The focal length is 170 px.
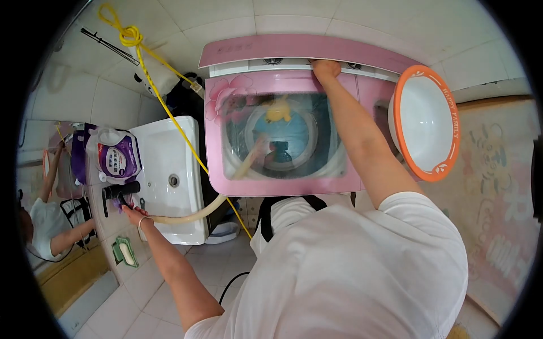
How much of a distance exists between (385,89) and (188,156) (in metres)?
0.716

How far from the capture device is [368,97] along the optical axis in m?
0.446

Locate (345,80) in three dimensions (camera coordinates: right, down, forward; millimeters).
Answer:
(197, -302, 445)

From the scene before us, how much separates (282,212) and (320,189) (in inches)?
5.53

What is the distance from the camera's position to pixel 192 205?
1.862ft

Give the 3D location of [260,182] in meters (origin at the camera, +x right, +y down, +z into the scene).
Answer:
(-0.061, 0.012, 0.509)

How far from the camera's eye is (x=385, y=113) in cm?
47.4

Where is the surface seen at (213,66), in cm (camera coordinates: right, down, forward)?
(-20.1, -33.0, 40.6)

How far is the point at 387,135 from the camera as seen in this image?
1.564ft

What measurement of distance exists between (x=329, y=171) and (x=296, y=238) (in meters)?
0.332

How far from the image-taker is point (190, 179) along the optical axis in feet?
1.840

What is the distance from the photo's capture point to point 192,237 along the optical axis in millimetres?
578

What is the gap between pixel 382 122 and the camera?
1.561 ft

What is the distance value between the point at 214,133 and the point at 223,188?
6.30 inches

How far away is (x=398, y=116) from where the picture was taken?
0.344 meters

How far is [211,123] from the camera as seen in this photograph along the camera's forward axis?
445 millimetres
